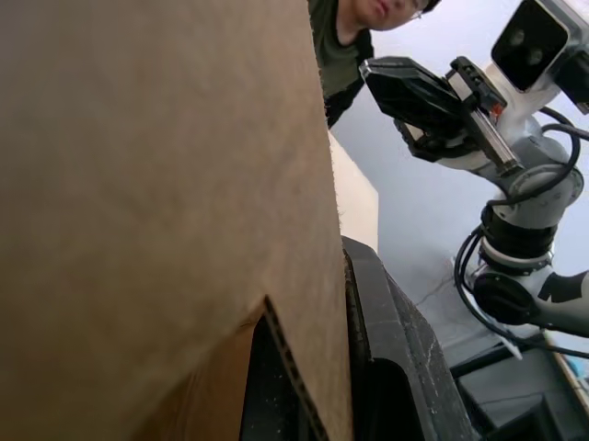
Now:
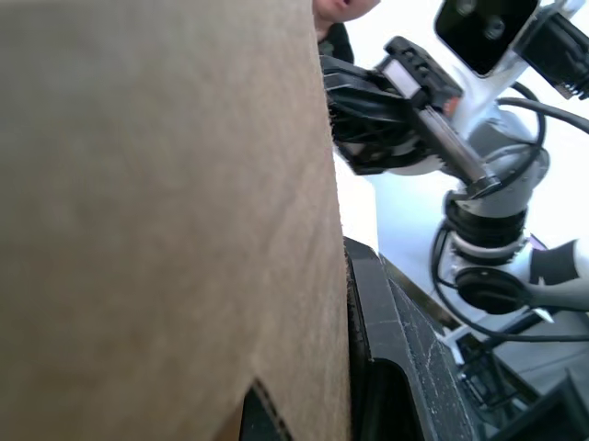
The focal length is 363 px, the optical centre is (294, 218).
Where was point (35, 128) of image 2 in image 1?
out of view
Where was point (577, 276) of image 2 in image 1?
[580, 296]
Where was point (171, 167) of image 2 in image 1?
out of view
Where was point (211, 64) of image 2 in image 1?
out of view
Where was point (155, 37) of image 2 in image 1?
out of view
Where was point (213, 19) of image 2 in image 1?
out of view
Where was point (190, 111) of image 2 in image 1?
out of view
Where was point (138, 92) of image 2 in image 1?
out of view
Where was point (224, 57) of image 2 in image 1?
out of view
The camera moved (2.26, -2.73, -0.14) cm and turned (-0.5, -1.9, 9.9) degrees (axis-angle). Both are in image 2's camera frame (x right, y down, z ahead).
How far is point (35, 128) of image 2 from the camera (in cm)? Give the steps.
Same point in image 1: out of view, so can't triangulate
Depth by eye ≈ 3.3 cm
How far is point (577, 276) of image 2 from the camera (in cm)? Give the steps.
Same point in image 1: (580, 296)
Lens distortion: too large to triangulate
Depth by eye ≈ 29.4 cm
